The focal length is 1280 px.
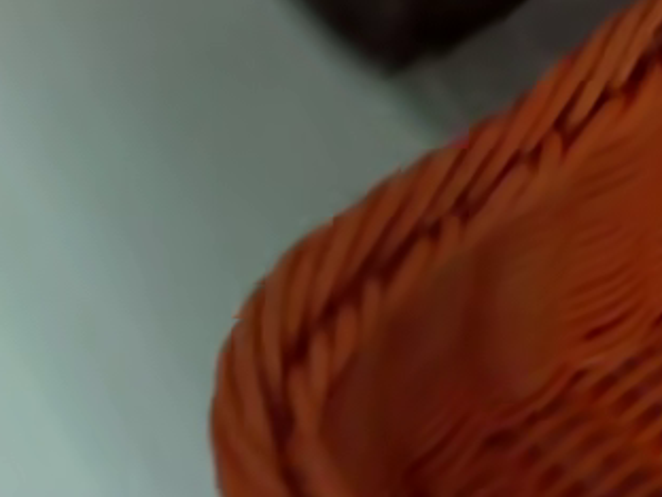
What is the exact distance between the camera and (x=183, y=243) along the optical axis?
0.919 feet

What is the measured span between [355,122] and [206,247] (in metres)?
0.04

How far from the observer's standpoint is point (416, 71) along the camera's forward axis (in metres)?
0.30

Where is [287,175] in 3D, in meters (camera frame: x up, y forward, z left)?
(0.016, 0.288, 0.010)

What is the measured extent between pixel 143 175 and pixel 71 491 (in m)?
0.07

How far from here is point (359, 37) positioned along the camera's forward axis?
281 mm

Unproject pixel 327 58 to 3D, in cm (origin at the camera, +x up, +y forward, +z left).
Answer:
(4.3, 29.6, 0.1)

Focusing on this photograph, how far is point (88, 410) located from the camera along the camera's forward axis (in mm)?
267

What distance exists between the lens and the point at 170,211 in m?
0.28

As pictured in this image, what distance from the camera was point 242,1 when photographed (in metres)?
0.30

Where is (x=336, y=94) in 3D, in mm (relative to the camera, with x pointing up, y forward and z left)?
(35, 294, -1)

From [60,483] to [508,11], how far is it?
14.1 cm

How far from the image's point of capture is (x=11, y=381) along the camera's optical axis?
0.27m

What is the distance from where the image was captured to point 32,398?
266 millimetres

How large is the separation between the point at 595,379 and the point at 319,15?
9.9 cm

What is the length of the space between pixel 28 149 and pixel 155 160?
28mm

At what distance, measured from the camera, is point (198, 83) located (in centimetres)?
29.1

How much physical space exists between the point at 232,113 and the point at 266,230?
28 mm
